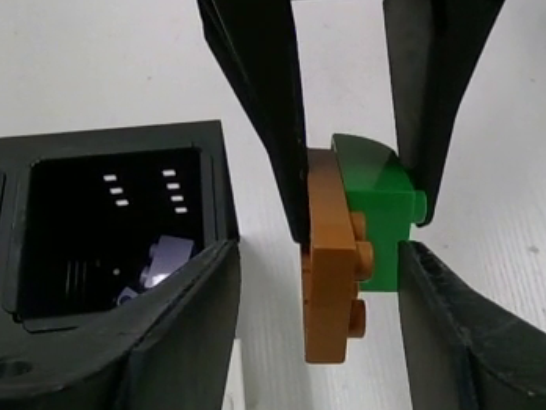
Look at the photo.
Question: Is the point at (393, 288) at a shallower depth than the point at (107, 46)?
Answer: Yes

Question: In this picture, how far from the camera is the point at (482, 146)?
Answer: 44.1 centimetres

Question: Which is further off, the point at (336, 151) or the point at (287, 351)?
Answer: The point at (287, 351)

